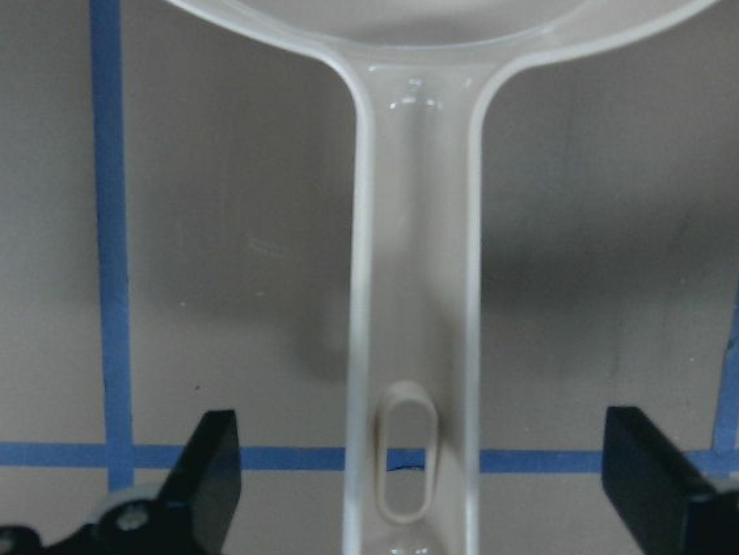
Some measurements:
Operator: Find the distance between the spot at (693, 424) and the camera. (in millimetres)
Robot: Its depth is about 248 mm.
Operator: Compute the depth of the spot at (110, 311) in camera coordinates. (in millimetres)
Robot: Maybe 224 mm.
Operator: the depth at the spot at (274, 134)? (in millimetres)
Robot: Approximately 214 mm.
